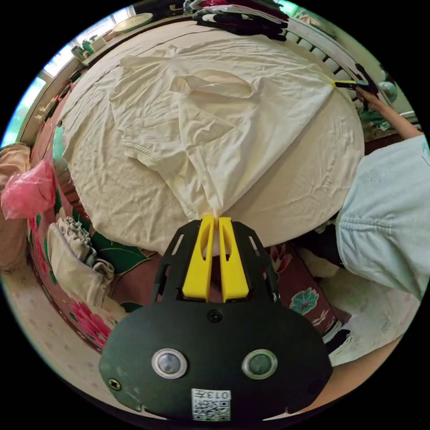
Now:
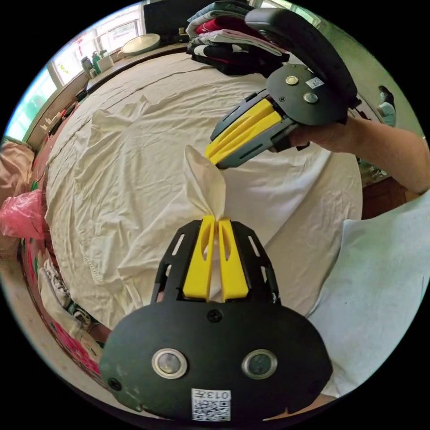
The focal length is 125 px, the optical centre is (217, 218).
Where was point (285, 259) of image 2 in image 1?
[317, 145]
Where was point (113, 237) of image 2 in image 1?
[170, 122]
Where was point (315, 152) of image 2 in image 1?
[319, 88]
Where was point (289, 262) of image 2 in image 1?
[320, 148]
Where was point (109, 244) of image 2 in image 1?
[165, 128]
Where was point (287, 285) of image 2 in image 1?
[324, 168]
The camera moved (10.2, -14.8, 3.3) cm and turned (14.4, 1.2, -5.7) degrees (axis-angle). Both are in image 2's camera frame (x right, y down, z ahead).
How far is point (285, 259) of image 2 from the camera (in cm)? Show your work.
Match in image 1: (317, 145)
Lens distortion: too large to triangulate
Depth ~ 18.6 cm
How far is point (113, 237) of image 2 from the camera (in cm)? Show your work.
Match in image 1: (170, 122)
Lens distortion: too large to triangulate
Depth ~ 16.0 cm
